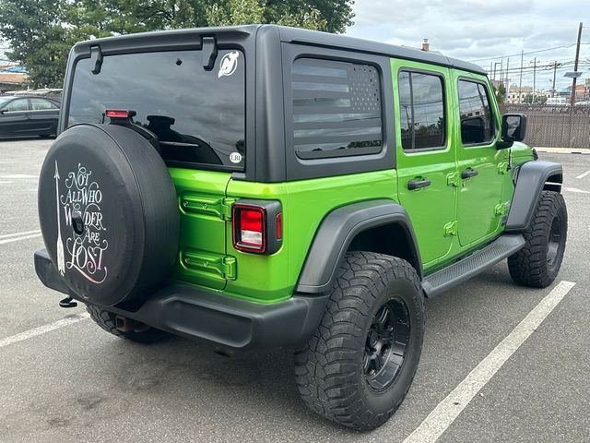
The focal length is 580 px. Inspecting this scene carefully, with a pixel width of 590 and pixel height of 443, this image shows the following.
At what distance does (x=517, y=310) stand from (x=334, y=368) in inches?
99.6

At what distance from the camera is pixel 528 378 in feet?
11.3

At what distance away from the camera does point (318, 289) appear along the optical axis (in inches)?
103

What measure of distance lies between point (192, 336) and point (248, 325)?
1.05 ft

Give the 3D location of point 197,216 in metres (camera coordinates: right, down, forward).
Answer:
(-0.45, -0.02, 2.69)

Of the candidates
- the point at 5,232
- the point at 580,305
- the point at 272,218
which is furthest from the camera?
the point at 5,232

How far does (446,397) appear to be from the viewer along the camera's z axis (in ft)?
10.5

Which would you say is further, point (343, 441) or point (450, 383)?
point (450, 383)

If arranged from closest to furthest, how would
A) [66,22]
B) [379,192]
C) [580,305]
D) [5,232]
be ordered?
[379,192], [580,305], [5,232], [66,22]

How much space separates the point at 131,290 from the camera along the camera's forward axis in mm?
2576

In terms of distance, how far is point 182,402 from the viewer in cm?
313

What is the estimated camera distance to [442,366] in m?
3.59

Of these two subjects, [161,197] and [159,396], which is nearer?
[161,197]

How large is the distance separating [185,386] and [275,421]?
64 centimetres

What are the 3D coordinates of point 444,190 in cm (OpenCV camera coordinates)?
(96, -20, 372)

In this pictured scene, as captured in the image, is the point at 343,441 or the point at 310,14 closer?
the point at 343,441

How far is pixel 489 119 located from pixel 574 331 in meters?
1.70

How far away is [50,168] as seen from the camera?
2736mm

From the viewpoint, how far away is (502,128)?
4.57 m

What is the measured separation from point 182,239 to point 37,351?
5.60 ft

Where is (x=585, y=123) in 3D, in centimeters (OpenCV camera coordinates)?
(1037, -350, 2066)

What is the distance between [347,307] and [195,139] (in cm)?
106

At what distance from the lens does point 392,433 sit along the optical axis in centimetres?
287
